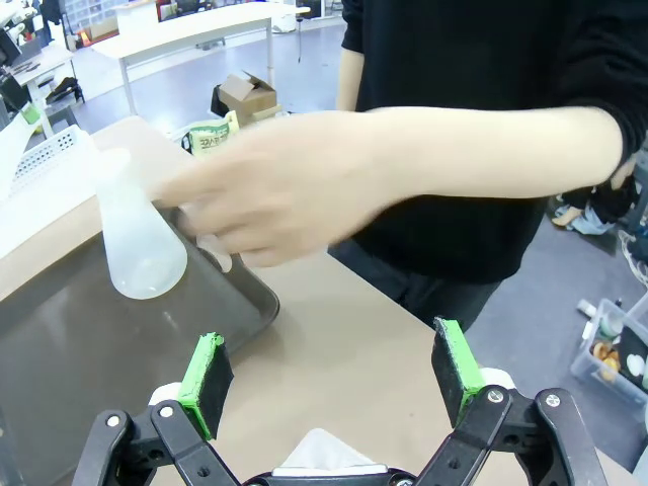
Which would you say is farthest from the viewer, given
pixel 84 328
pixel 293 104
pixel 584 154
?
pixel 293 104

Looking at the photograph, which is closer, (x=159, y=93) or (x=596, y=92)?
(x=596, y=92)

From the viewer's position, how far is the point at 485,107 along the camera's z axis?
33.8 centimetres

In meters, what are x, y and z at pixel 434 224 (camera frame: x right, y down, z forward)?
(0.152, -0.039, 0.494)

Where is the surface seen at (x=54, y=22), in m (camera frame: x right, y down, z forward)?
(-2.874, -2.436, 2.549)

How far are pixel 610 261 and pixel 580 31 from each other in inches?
70.37

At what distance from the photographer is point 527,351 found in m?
1.210

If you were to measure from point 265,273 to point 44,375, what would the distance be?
1.029 ft

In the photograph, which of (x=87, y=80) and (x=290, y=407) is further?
(x=87, y=80)

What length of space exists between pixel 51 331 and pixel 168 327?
174mm

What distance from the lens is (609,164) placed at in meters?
0.255

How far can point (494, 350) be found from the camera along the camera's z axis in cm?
121.9

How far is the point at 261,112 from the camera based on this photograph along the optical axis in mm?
2065

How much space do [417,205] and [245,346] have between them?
0.295 m

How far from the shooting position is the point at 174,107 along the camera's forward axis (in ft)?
9.037

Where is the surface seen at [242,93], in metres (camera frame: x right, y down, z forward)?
(-0.486, -0.935, 2.000)

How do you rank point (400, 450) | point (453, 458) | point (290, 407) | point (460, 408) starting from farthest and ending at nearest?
point (290, 407) → point (400, 450) → point (460, 408) → point (453, 458)

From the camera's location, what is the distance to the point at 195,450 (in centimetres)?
8.1

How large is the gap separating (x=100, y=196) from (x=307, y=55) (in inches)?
155.44

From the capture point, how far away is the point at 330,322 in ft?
1.326

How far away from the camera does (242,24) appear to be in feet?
5.274

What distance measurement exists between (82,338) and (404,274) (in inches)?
19.63

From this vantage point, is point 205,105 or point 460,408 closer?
point 460,408
